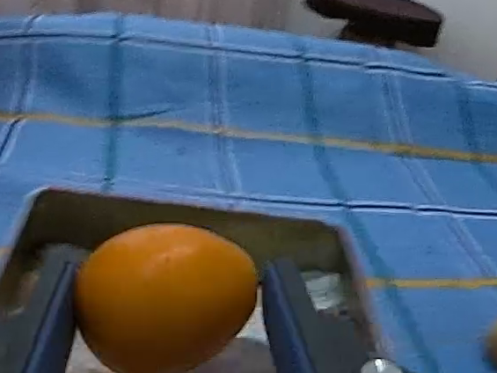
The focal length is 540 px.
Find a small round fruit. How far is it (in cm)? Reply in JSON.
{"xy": [163, 296], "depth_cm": 10.2}
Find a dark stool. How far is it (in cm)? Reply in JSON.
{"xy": [377, 18], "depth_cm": 195.2}
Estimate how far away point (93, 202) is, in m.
0.25
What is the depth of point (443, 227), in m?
0.33
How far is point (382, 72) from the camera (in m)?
0.44
